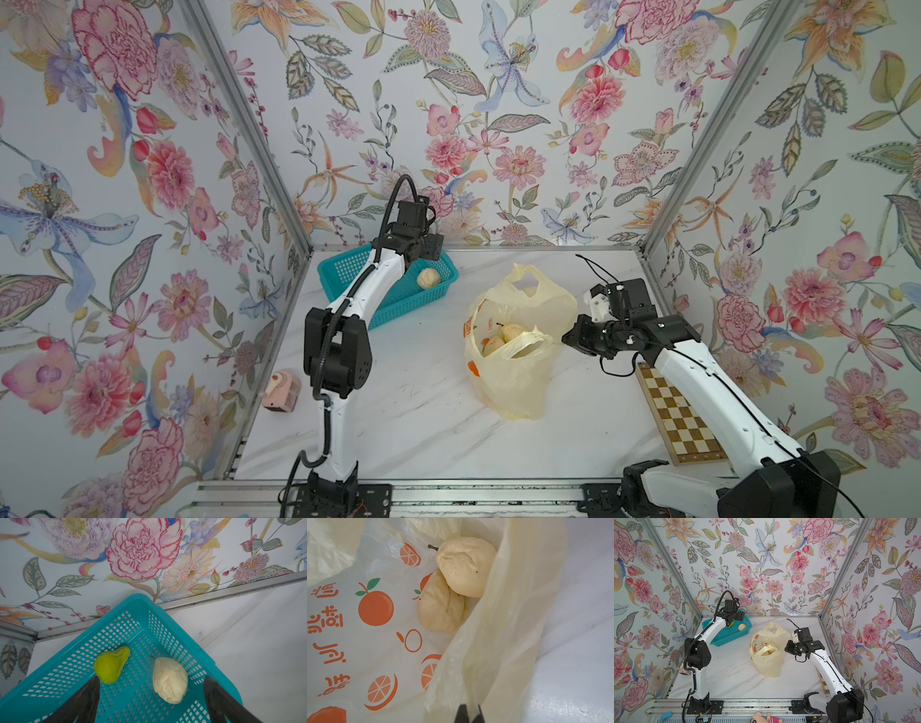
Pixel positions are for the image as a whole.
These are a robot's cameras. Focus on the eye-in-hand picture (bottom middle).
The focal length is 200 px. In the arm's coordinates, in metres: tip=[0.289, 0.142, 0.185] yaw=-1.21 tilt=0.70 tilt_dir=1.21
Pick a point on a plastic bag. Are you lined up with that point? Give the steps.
Plastic bag: at (331, 618)
Spot straight below the gripper: (544, 646)
Offset right in the picture: about -0.210 m
Offset up in the picture: about 0.031 m
Picture right, in the arm's axes = (cos(yaw), sin(yaw)) = (cos(-1.21), sin(-1.21)) = (0.353, -0.936)
Picture up, in the arm's axes = (-sin(yaw), cos(yaw)) = (0.936, 0.353)
Move = offset right * picture right + offset up * picture up = -0.210 * (0.353, -0.936) + 0.031 * (0.936, 0.353) = (-0.045, 0.208) m
New position = tip + move = (0.289, 0.142) + (-0.045, 0.208) = (0.244, 0.350) m
Length of the move = sqrt((-0.045)^2 + 0.208^2) = 0.213 m
Lined up (within 0.02 m)? 0.213 >= 0.02, so no
